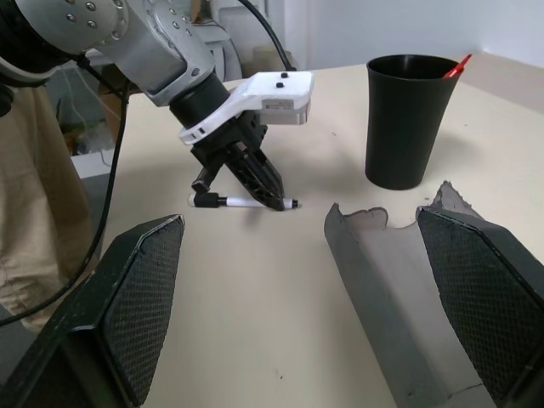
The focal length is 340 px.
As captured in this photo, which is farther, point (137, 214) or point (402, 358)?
point (137, 214)

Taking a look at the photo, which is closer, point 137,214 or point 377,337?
point 377,337

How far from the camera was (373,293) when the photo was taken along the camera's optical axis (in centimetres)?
20.8

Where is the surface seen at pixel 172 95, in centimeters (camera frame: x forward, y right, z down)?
(24.9, -7.1, -8.0)

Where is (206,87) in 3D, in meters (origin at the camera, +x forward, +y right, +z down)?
(0.253, -0.046, -0.087)

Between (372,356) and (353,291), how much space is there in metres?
0.044

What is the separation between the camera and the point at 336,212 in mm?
253

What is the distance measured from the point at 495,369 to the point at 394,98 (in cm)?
24.0

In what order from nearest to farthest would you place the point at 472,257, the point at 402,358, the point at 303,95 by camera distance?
the point at 472,257 → the point at 402,358 → the point at 303,95

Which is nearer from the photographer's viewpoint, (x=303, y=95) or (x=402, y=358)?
(x=402, y=358)

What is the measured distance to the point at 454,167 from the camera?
1.179ft

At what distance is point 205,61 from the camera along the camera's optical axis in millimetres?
249

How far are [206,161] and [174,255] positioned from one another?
204 mm

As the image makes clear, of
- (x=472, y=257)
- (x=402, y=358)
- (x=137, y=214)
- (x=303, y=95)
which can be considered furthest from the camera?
(x=137, y=214)

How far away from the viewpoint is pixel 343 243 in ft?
0.807

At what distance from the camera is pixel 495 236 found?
7.1cm

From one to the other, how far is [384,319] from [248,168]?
158mm

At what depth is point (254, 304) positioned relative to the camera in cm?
23.6

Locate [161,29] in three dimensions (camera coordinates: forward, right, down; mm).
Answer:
(226, -73, -118)

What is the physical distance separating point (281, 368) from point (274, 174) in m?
0.166

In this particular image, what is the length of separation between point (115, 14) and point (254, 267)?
19.6cm

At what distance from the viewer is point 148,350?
71mm

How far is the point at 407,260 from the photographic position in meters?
0.258
